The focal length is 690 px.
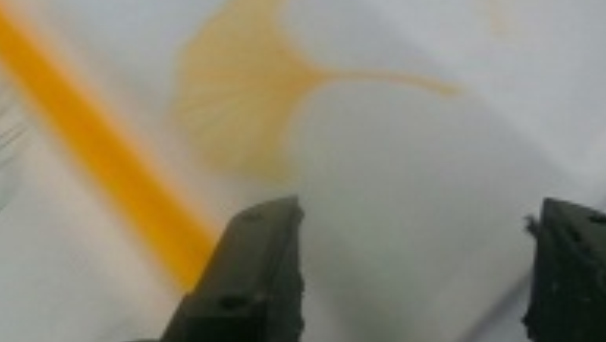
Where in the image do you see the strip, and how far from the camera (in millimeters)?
[23, 54], 194 millimeters

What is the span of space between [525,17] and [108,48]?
0.11m

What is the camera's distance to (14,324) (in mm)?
160

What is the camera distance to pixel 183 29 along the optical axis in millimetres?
189

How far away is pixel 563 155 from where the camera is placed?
16.2 cm

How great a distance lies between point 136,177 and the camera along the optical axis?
0.574 ft

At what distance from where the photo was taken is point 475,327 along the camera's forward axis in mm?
144

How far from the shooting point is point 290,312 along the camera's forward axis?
0.09 metres

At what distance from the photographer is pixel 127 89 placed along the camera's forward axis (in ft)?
0.61

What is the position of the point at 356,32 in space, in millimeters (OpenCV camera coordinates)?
(14, -36, 183)

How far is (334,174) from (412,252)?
0.090 ft

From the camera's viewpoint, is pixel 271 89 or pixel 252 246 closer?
pixel 252 246

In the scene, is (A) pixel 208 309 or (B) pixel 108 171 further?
(B) pixel 108 171

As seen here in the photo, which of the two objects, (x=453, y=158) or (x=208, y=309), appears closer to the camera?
(x=208, y=309)

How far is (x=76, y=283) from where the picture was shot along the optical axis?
16.4cm

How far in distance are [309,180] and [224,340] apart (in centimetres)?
9.6

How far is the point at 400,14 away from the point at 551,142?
5.3 cm

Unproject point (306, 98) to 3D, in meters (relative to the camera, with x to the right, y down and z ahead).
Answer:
(0.001, -0.018, 0.177)
